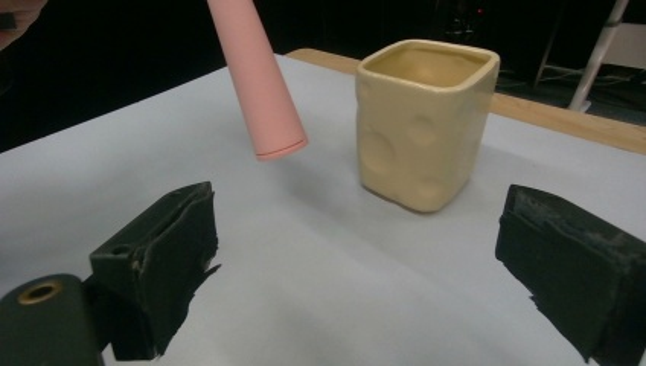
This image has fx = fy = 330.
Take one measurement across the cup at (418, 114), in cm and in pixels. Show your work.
Physical span ≈ 13.3 cm
Edges: (401, 204), (433, 41)
Span in the image = sqrt((433 - 401)^2 + (204 - 41)^2) = 166 px
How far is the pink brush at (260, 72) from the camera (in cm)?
16.9
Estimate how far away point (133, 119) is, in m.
0.456
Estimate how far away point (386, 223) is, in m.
0.268
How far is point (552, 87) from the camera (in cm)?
169.0
